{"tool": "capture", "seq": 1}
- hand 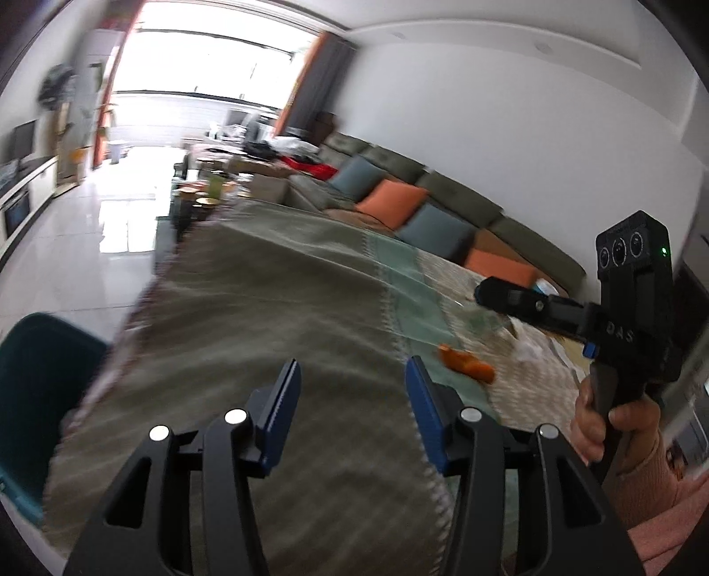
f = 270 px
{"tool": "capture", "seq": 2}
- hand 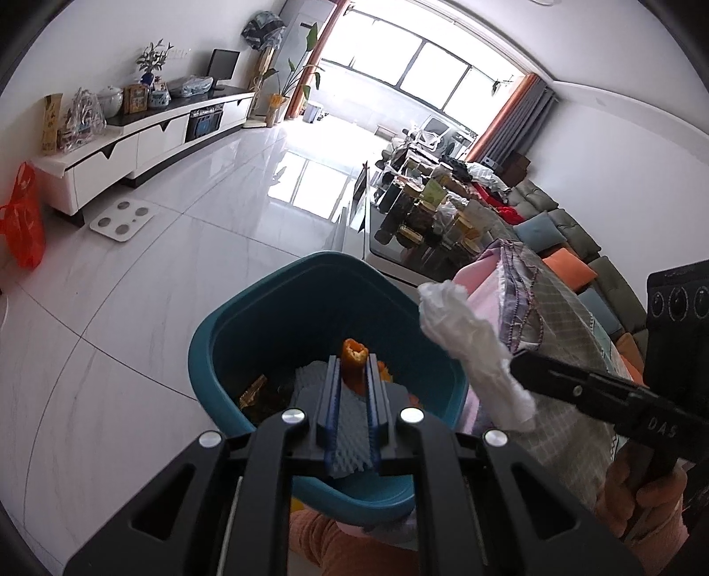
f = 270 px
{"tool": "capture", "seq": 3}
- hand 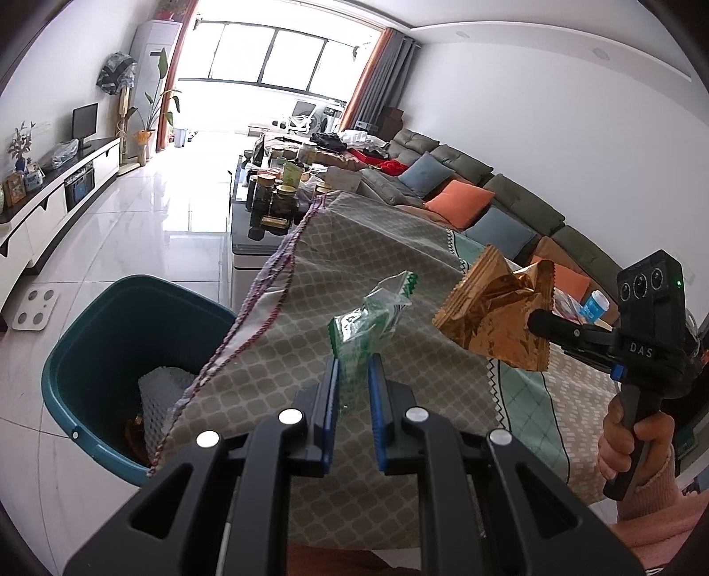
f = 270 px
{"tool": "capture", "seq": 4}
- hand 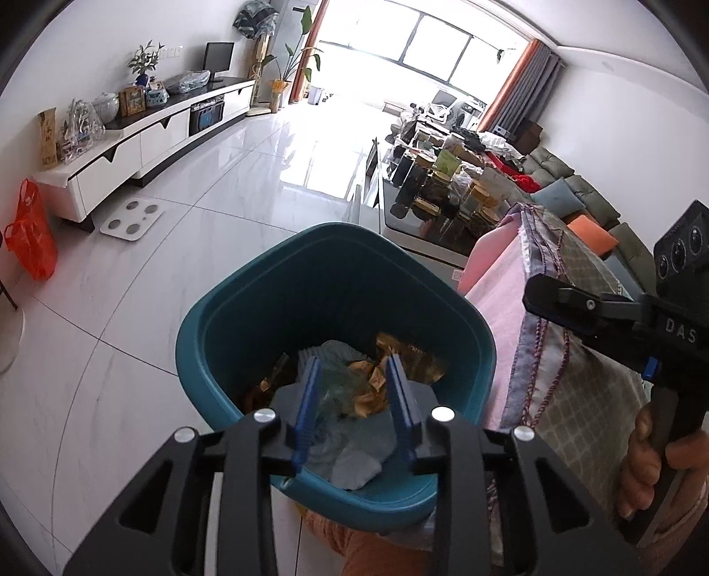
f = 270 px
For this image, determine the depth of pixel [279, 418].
0.075 meters
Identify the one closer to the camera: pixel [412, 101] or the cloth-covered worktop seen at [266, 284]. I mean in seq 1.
the cloth-covered worktop seen at [266, 284]
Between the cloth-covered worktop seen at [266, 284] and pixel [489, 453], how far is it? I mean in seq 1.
0.216 meters
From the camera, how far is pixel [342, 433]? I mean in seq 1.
0.151 meters
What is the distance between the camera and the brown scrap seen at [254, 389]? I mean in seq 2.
0.324 meters
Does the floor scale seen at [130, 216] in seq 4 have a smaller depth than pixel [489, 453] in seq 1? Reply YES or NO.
NO
